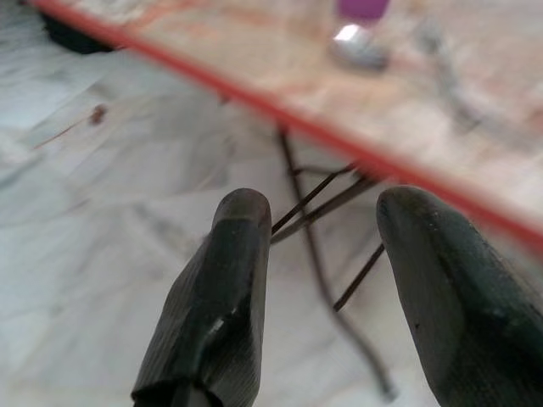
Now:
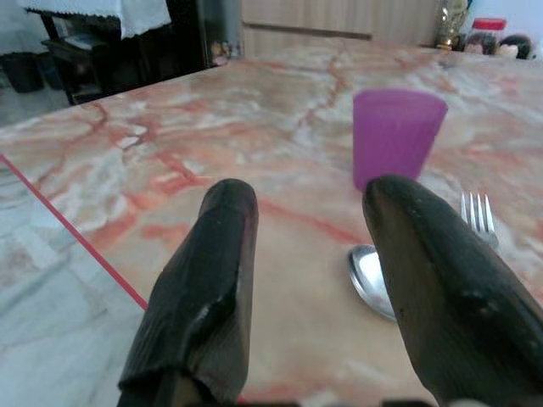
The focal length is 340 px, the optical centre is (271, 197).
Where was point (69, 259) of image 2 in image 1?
[45, 155]
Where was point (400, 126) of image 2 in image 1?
out of view
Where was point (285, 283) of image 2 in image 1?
[286, 60]
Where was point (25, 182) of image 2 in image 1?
out of view
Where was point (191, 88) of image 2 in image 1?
out of view
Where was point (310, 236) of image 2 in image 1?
[305, 41]
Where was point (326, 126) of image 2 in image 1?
out of view
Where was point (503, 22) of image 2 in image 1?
out of view
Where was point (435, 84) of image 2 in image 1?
out of view
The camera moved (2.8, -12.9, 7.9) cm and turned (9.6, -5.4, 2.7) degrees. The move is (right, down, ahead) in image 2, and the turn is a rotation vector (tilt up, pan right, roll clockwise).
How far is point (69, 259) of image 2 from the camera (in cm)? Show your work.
Same point in image 1: (45, 155)
Lens distortion: small
With the camera's turn undone = (45, 155) rotated by (-9.6, 5.4, -2.7) degrees = (89, 222)
Shift in y = 222 - 259 = -37 px
Pixels from centre = 222 - 197 = 25 px
Depth = (focal length * move down - pixels from centre * move ahead) / shift = (340 * (-12.9) - 25 * 7.9) / (-37) = (-4386 - 197.5) / (-37) = -4583.5 / (-37) = 123.9 cm
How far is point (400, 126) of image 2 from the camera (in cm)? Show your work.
Same point in image 1: out of view, so can't triangulate
Estimated depth ≈ 25.6 cm
